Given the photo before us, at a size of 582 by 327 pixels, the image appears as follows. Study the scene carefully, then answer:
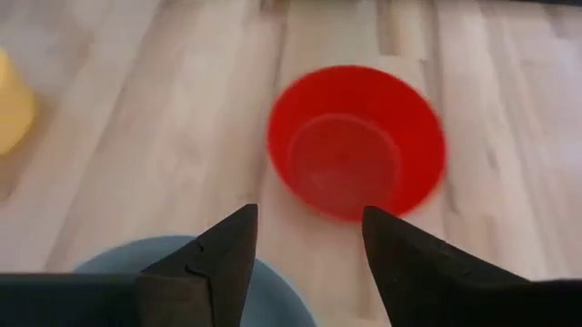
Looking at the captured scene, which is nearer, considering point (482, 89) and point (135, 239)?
point (135, 239)

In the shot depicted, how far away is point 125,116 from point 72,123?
43mm

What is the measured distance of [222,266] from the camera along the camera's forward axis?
0.215ft

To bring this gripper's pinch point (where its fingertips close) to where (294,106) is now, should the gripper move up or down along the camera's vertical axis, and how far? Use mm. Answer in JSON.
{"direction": "up", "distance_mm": 62}

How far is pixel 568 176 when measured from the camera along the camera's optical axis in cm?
23.4

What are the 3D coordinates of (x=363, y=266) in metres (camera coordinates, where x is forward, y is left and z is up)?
(0.201, -0.051, -0.069)

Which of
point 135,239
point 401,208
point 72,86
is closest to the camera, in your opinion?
point 401,208

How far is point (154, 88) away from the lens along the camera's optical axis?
26.3 cm

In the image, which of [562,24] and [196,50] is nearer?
[196,50]

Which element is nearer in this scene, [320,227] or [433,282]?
[433,282]

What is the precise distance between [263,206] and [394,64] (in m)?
0.19

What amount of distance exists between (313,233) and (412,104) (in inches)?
4.67

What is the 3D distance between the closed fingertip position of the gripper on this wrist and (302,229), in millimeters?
106

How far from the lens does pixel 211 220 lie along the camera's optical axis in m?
0.21

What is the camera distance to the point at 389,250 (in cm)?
8.4

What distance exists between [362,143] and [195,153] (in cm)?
13.5

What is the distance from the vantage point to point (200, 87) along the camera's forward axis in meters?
0.27

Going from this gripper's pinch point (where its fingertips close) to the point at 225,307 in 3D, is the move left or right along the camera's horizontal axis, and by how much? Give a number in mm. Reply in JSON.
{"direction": "left", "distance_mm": 25}

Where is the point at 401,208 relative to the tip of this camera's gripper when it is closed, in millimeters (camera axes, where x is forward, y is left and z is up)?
(71, -59, -8)

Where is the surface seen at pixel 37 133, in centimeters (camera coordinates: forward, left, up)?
(24.1, 20.7, 2.7)

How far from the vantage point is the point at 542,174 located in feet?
0.77

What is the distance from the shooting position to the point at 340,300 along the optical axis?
192 millimetres

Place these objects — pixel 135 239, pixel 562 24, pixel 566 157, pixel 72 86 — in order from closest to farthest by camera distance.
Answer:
pixel 135 239 < pixel 566 157 < pixel 72 86 < pixel 562 24

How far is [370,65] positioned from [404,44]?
4.7 centimetres

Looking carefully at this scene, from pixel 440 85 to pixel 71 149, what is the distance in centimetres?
32.3

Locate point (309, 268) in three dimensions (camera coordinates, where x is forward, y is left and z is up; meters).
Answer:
(0.200, -0.014, -0.070)

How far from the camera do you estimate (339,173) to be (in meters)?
0.23
